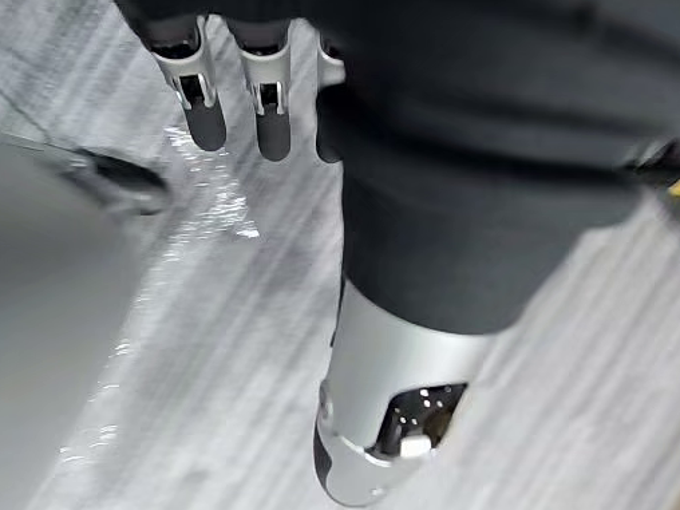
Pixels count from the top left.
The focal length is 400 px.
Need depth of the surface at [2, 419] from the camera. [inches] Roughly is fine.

Its depth is about 5 in.

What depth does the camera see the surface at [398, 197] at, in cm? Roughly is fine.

Around 7 cm.

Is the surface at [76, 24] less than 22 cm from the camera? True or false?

false

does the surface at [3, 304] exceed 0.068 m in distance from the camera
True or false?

true

